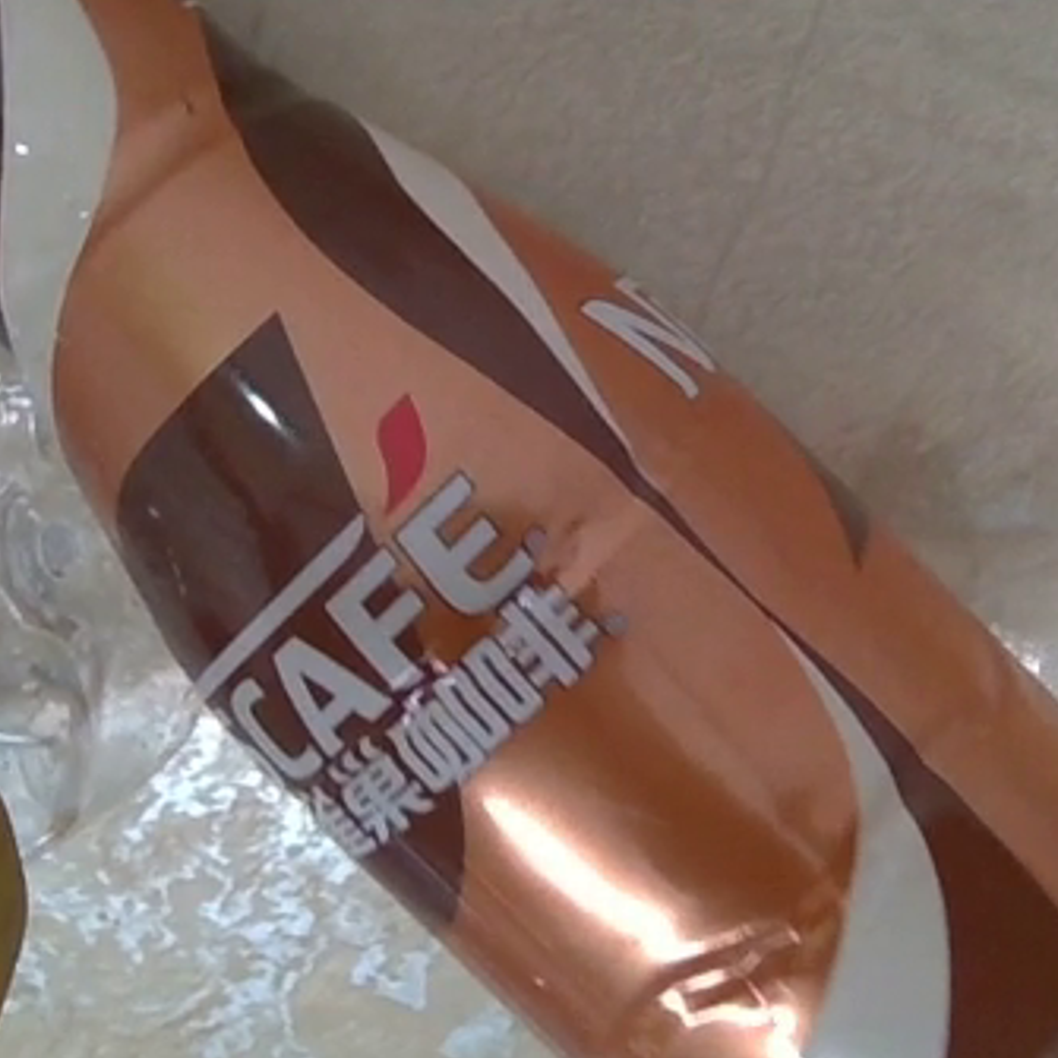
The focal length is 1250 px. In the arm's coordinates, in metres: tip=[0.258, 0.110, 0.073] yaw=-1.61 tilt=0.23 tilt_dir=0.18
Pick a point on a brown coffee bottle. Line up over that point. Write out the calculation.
Brown coffee bottle: pixel (538, 601)
Where the gripper would land: (599, 842)
Error right in the picture ≈ -0.005 m
Error up in the picture ≈ 0.018 m
Picture right, in the arm's axes = (cos(yaw), sin(yaw)) = (cos(-1.61), sin(-1.61)) = (-0.039, -0.999)
Picture up, in the arm's axes = (-sin(yaw), cos(yaw)) = (0.999, -0.039)
Move = error right × picture right + error up × picture up = -0.005 × (-0.039, -0.999) + 0.018 × (0.999, -0.039) = (0.018, 0.004) m
Target = tip + move = (0.258, 0.110) + (0.018, 0.004) = (0.276, 0.114) m
Length of the move = √(0.018² + 0.004²) = 0.018 m
Lined up before moving (within 0.02 m)? 0.018 < 0.02, so yes
